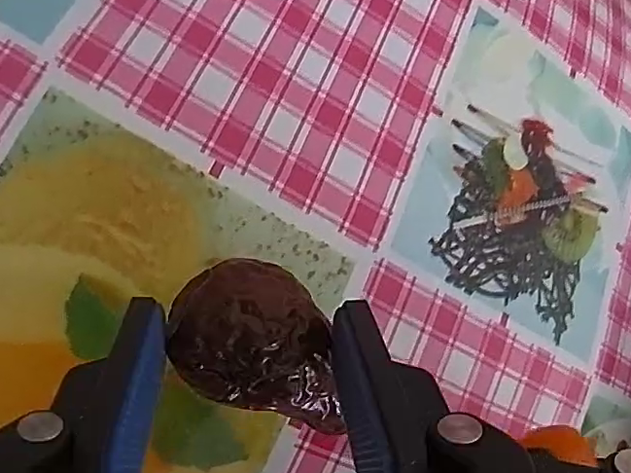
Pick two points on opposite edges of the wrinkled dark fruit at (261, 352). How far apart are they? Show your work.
True size ≈ 3.1 cm
Edges: (245, 411), (285, 268)
Size in pixels = √((285 - 245)² + (411 - 268)²) = 148 px
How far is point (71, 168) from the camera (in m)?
0.168
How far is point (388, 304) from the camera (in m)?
0.187
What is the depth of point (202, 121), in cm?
18.4
